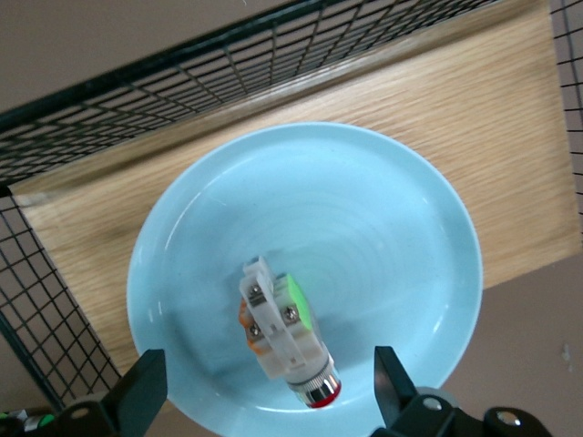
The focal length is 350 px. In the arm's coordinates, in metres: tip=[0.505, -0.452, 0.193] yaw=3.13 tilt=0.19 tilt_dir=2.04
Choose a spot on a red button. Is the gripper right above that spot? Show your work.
Red button: at (282, 332)
Spot straight below the gripper: (272, 352)
Offset right in the picture ≈ 0.006 m
Offset up in the picture ≈ 0.010 m
Picture right, in the arm's axes = (cos(yaw), sin(yaw)) = (cos(3.13), sin(3.13)) = (-1.000, 0.012)
Picture up, in the arm's axes = (-sin(yaw), cos(yaw)) = (-0.012, -1.000)
Move = offset right * picture right + offset up * picture up = 0.006 * (-1.000, 0.012) + 0.010 * (-0.012, -1.000) = (-0.006, -0.010) m
Target = tip + move = (0.505, -0.452) + (-0.006, -0.010) = (0.499, -0.462) m
Length of the move = sqrt((-0.006)^2 + (-0.010)^2) = 0.012 m
Lined up (within 0.02 m)? 0.012 < 0.02, so yes
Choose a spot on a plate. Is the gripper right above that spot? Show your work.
Plate: at (363, 228)
Spot straight below the gripper: (272, 352)
Offset right in the picture ≈ 0.053 m
Offset up in the picture ≈ 0.048 m
Picture right, in the arm's axes = (cos(yaw), sin(yaw)) = (cos(3.13), sin(3.13)) = (-1.000, 0.012)
Picture up, in the arm's axes = (-sin(yaw), cos(yaw)) = (-0.012, -1.000)
Move = offset right * picture right + offset up * picture up = 0.053 * (-1.000, 0.012) + 0.048 * (-0.012, -1.000) = (-0.054, -0.047) m
Target = tip + move = (0.505, -0.452) + (-0.054, -0.047) = (0.451, -0.499) m
Length of the move = sqrt((-0.054)^2 + (-0.047)^2) = 0.072 m
Lined up (within 0.02 m)? 0.072 >= 0.02, so no
